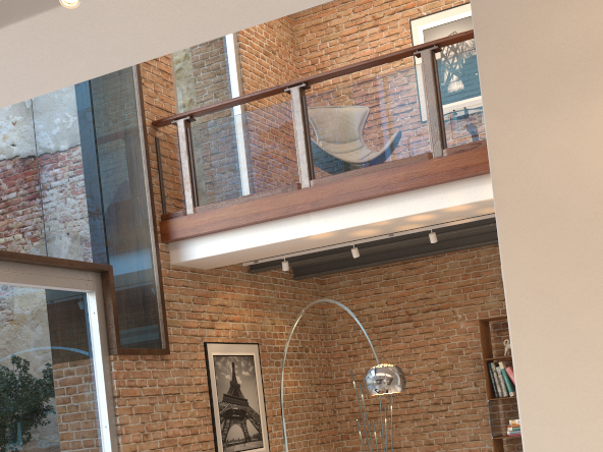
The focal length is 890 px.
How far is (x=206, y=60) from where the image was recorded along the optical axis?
31.1ft

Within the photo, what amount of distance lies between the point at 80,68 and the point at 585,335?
7.39ft

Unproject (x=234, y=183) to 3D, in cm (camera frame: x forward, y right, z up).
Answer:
(782, -56, 35)

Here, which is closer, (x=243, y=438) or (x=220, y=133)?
(x=220, y=133)

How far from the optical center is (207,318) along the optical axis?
839cm

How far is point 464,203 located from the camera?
6799 mm

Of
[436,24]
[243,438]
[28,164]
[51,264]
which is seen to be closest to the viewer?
[51,264]

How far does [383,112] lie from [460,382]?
3.67 meters

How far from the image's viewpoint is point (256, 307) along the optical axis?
30.1ft

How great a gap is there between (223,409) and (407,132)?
3130 millimetres

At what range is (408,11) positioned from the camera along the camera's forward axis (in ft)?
34.4

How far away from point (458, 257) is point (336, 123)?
301cm

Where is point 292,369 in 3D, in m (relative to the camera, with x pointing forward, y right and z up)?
(9.57, -0.10, -1.54)

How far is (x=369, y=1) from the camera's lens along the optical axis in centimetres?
1074

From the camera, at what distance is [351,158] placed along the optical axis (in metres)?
7.30

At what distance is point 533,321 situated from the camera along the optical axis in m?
2.55

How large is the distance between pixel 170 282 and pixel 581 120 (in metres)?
5.85

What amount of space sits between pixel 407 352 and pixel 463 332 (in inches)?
27.8

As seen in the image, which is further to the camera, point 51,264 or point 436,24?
point 436,24

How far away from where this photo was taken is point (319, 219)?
7400mm

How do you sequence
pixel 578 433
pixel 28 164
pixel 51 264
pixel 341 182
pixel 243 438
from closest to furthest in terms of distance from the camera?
pixel 578 433
pixel 51 264
pixel 341 182
pixel 28 164
pixel 243 438

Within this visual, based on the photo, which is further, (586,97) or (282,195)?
(282,195)

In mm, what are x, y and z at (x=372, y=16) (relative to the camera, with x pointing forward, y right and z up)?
(10701, 832, 2371)
